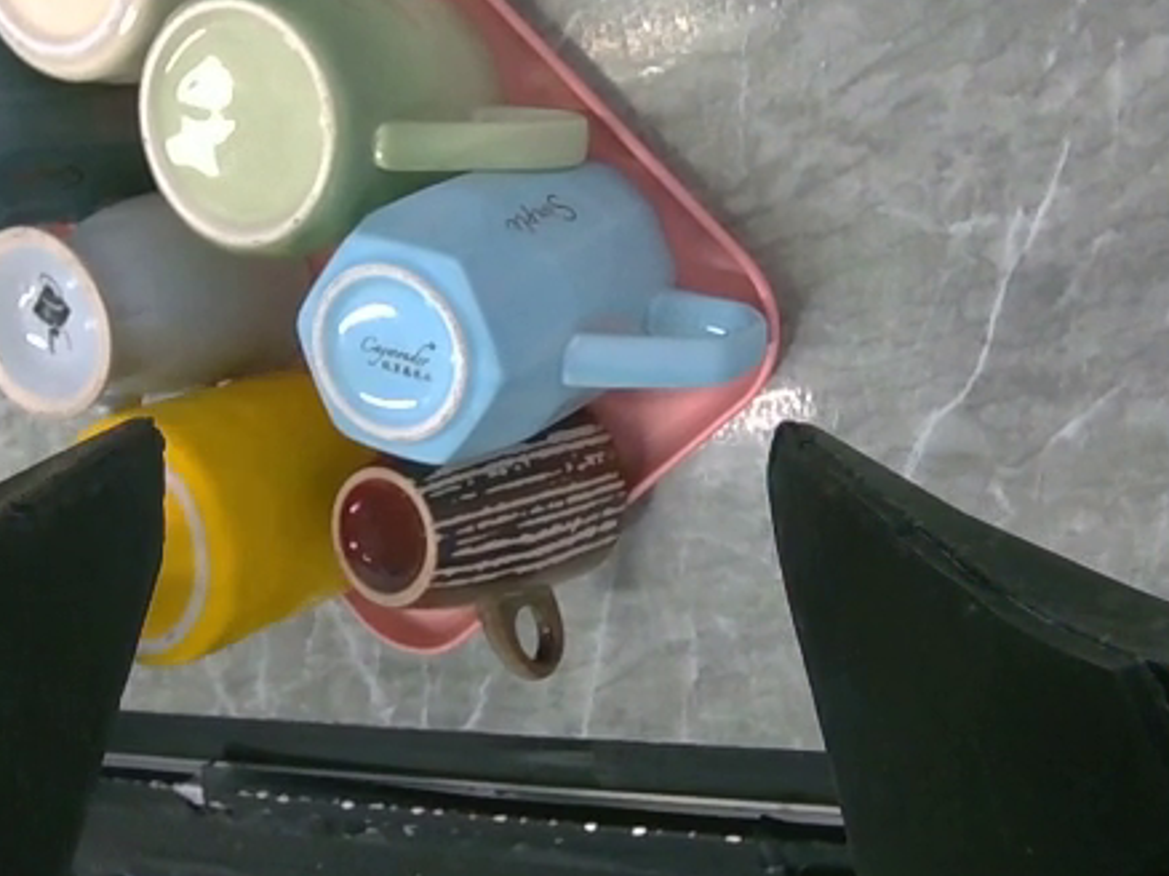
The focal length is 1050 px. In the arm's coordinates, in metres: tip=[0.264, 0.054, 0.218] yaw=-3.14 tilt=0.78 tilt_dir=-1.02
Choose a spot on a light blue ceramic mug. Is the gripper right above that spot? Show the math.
Light blue ceramic mug: pixel (497, 297)
Spot straight below the gripper: (798, 239)
Offset right in the image ≈ -0.050 m
Offset up in the image ≈ -0.003 m
Image right, in the arm's axes = (cos(yaw), sin(yaw)) = (cos(-3.14), sin(-3.14)) = (-1.000, -0.002)
Image up, in the arm's axes = (-sin(yaw), cos(yaw)) = (0.002, -1.000)
Move = offset right * image right + offset up * image up = -0.050 * (-1.000, -0.002) + (-0.003) * (0.002, -1.000) = (0.050, 0.003) m
Goal = tip + move = (0.264, 0.054) + (0.050, 0.003) = (0.314, 0.057) m
Length of the move = sqrt(0.050^2 + 0.003^2) = 0.050 m
Lined up (within 0.02 m)? 0.050 >= 0.02, so no
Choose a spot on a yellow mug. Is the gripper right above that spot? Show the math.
Yellow mug: pixel (254, 455)
Spot straight below the gripper: (798, 239)
Offset right in the image ≈ -0.143 m
Offset up in the image ≈ -0.066 m
Image right, in the arm's axes = (cos(yaw), sin(yaw)) = (cos(-3.14), sin(-3.14)) = (-1.000, -0.002)
Image up, in the arm's axes = (-sin(yaw), cos(yaw)) = (0.002, -1.000)
Move = offset right * image right + offset up * image up = -0.143 * (-1.000, -0.002) + (-0.066) * (0.002, -1.000) = (0.143, 0.066) m
Goal = tip + move = (0.264, 0.054) + (0.143, 0.066) = (0.407, 0.120) m
Length of the move = sqrt(0.143^2 + 0.066^2) = 0.157 m
Lined up (within 0.02 m)? 0.157 >= 0.02, so no
